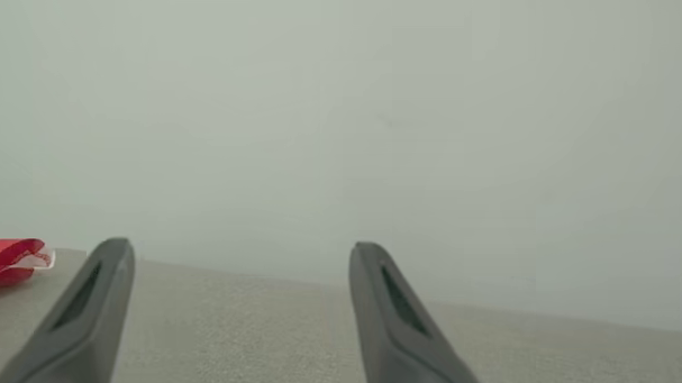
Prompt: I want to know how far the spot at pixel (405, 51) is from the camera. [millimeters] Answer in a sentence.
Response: Looking through the camera, the spot at pixel (405, 51) is about 621 mm away.

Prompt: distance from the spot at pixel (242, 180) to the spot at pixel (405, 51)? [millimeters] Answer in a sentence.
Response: As the crow flies, the spot at pixel (242, 180) to the spot at pixel (405, 51) is 267 mm.

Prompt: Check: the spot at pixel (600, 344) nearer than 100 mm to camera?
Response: Nope

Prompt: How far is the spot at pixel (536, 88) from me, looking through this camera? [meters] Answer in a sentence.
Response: The depth of the spot at pixel (536, 88) is 0.591 m.

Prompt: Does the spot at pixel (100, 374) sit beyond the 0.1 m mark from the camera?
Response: Nope

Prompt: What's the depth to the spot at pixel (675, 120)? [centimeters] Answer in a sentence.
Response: The distance from the camera to the spot at pixel (675, 120) is 56.2 cm.

